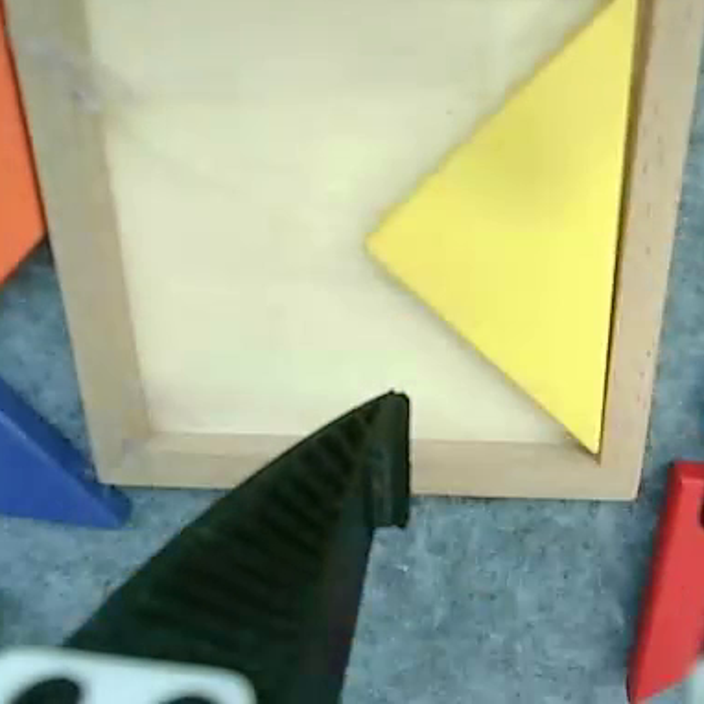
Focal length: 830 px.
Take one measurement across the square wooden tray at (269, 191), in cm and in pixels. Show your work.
Real span ≈ 12.1 cm
Edges: (39, 184), (676, 206)
Span in pixels = √((676 − 39)² + (206 − 184)²) = 637 px
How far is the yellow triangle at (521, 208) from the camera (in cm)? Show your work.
Real span ≈ 4.1 cm
Edges: (406, 197), (621, 219)
Span in pixels = √((621 − 406)² + (219 − 197)²) = 216 px
Depth = focal length × real span / span in pixels = 830 × 4.1 / 216 = 15.8 cm
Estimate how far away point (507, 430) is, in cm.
18.5
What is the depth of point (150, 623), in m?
0.081
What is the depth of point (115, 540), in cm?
20.3
